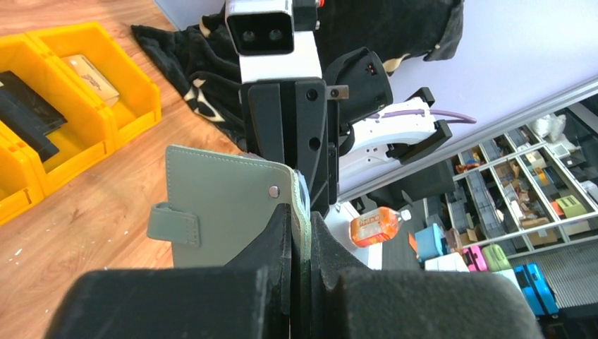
### From where this photo was taken, how far away is pixel (313, 263)? Use a full sentence.
The camera sees pixel (313, 263) at a depth of 8.1 centimetres.

### Looking at this photo, would you say pixel (178, 231) is nearer to the camera than pixel (9, 174)? Yes or no?
Yes.

### what depth is pixel (358, 256) at
Use a full sentence.
Judging by eye, pixel (358, 256) is 101.6 centimetres from the camera.

### Relative to the camera, is pixel (146, 193) nearer than pixel (82, 109)? Yes or no?
No.

### Compute the depth of pixel (505, 262) in camera coordinates. Use a full sentence.
Seen from the camera, pixel (505, 262) lies at a depth of 382.1 centimetres.

### How far is pixel (9, 174) away from pixel (82, 109)? Use a full sentence.
Pixel (9, 174) and pixel (82, 109) are 12.5 centimetres apart.

